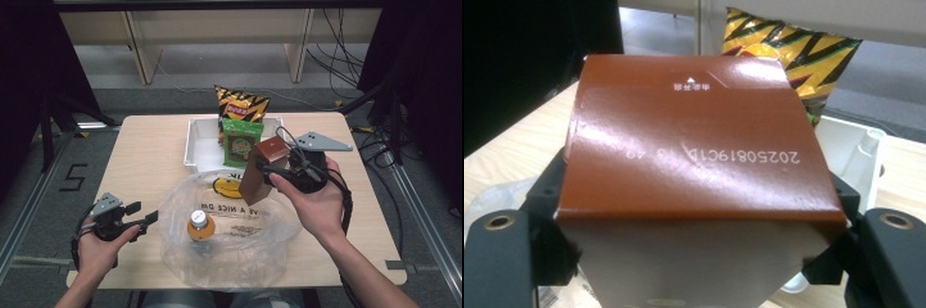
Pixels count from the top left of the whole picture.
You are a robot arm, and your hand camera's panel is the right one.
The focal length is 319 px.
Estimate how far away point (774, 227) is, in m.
0.064
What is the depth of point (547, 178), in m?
0.081
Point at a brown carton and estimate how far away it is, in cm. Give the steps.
Position in the image: (698, 161)
Edges: (562, 185), (833, 185)
Size in the image = 833 − 562 = 271 px
Physical size ≈ 5.7 cm
Distance from the camera = focal length × physical size ÷ size in the image = 319 × 5.7 ÷ 271 = 6.7 cm
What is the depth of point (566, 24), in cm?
151.3
